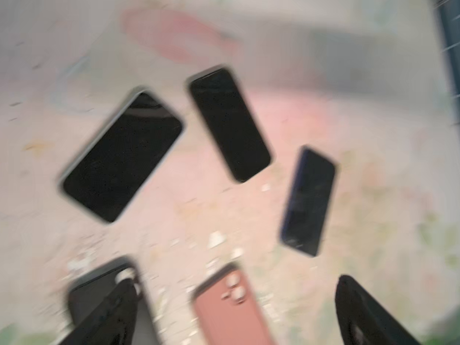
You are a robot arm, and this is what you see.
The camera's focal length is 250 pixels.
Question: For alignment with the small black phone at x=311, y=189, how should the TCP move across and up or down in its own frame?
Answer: Right by 12.4 cm, down by 14.4 cm

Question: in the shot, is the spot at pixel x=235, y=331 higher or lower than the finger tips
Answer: Lower

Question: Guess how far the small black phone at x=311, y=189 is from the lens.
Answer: 38.6 cm

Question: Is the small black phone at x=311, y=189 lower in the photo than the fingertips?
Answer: No

